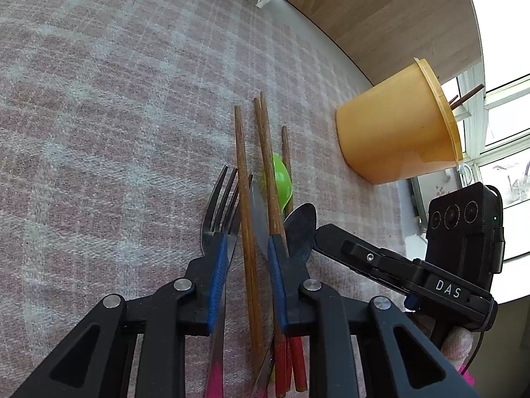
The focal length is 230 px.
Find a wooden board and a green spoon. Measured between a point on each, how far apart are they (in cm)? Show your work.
Wooden board: pixel (362, 6), depth ~ 33.1 cm
Green spoon: pixel (282, 180), depth ~ 16.4 cm
Gap across the image ~ 41.6 cm
Depth gap = 33.1 - 16.4 = 16.7 cm
Total distance = sqrt(gap across the image**2 + depth gap**2) = sqrt(41.6**2 + 16.7**2) = 44.8 cm
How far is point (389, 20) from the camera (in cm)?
34.8
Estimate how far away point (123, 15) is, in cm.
12.4
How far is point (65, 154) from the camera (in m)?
0.09
